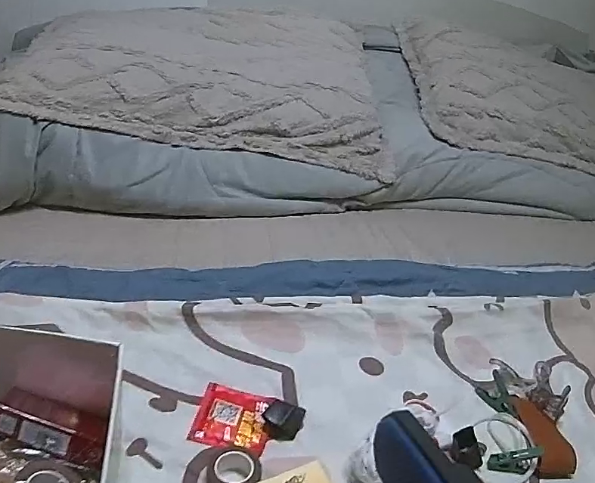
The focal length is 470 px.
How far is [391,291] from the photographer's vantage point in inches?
21.34

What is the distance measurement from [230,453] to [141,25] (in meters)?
0.805

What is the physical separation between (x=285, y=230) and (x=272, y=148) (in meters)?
0.143

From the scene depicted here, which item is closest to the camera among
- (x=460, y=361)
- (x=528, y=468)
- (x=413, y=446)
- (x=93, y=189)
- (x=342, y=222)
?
(x=413, y=446)

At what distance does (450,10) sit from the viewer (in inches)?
42.46

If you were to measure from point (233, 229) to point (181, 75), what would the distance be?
0.924 ft

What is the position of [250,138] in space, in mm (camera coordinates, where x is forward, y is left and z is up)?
(741, 71, 166)

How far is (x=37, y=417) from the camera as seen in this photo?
0.264 m

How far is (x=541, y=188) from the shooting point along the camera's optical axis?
850 mm

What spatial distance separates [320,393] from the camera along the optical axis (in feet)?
1.357

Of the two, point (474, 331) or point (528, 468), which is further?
point (474, 331)

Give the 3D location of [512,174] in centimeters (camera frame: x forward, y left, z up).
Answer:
(84.2, -43.0, 13.5)

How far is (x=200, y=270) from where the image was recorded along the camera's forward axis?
1.779 feet

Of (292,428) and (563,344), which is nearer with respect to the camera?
(292,428)

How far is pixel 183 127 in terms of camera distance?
71.3cm

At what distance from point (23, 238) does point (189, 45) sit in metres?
0.467

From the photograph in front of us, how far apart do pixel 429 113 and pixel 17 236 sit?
0.769 meters

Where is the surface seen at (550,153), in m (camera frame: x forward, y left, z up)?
(0.863, -0.540, 0.188)

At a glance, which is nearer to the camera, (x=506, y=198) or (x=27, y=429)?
(x=27, y=429)

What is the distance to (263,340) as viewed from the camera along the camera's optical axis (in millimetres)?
456

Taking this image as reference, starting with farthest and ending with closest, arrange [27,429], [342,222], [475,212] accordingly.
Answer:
1. [475,212]
2. [342,222]
3. [27,429]

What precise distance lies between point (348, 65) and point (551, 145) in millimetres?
452

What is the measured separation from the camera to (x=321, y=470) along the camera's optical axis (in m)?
0.320
